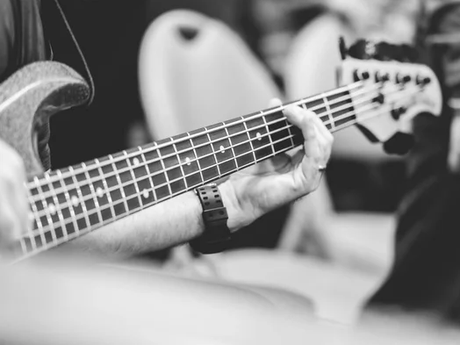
Q1. what length is the fretboard located at (171, 167)
Report lengths in metres.
A1. About 0.57 meters.

Q2. The fretboard located at (171, 167): how wide, in metres?
A2. About 0.08 meters.

